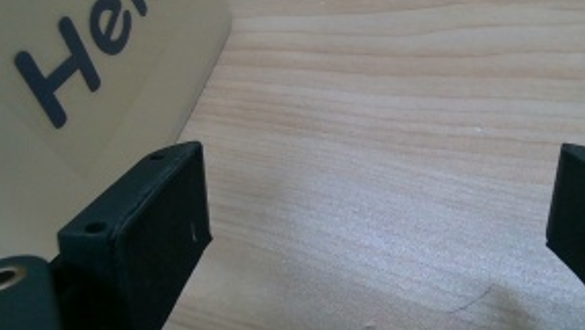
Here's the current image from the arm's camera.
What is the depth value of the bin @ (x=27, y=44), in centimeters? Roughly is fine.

10 centimeters

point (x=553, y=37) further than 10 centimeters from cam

Yes

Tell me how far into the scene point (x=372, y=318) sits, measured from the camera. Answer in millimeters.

115 millimeters

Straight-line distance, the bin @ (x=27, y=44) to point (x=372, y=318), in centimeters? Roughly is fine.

10 centimeters

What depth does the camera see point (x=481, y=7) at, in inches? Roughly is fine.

7 inches

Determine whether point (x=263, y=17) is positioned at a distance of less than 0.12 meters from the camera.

No

